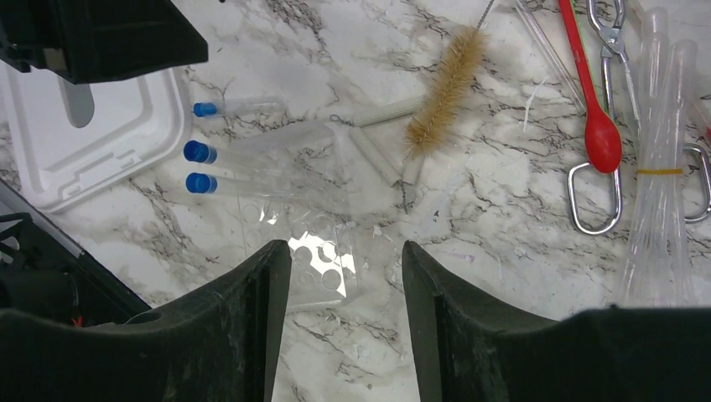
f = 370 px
Q: In the camera image, is it false that the white lid isn't on the blue cap near x=200, y=183's left?
A: yes
Q: If a scanner moves across this frame left to right, which of the white lid or the blue cap near x=200, y=183 gets scanned earlier?
A: the white lid
Q: Imagine walking toward the camera from a point far beyond both objects along its line of sight. Which would you reach first, the white lid or the blue cap near x=200, y=183?
A: the white lid
